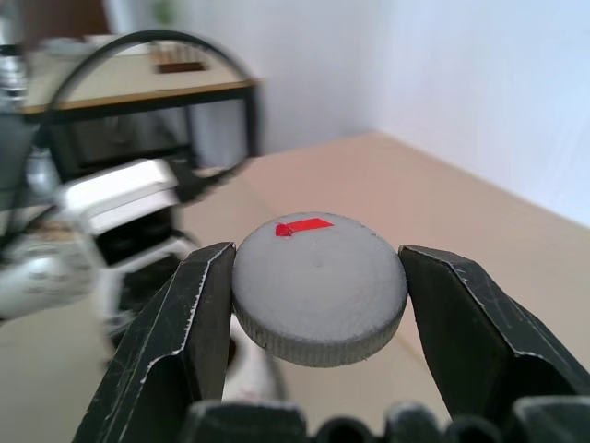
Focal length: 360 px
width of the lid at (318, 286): 45 millimetres
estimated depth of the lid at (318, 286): 92 millimetres
